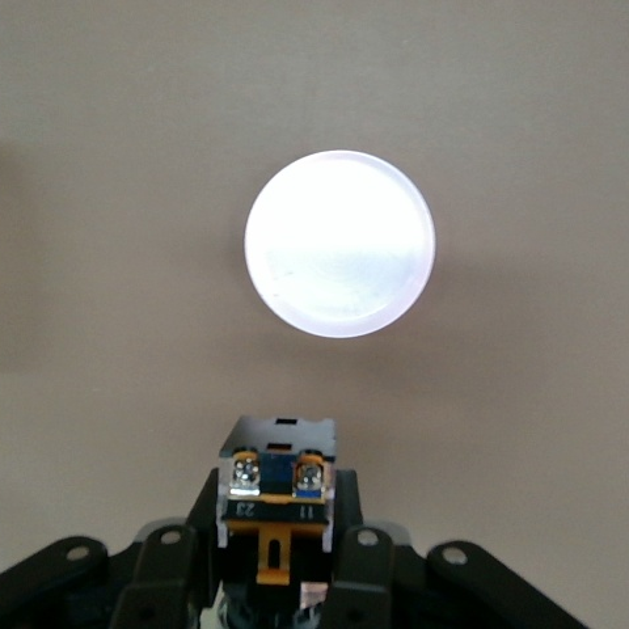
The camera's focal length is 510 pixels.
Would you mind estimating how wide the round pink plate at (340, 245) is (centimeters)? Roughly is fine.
approx. 19cm
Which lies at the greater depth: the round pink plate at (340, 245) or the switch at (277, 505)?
the round pink plate
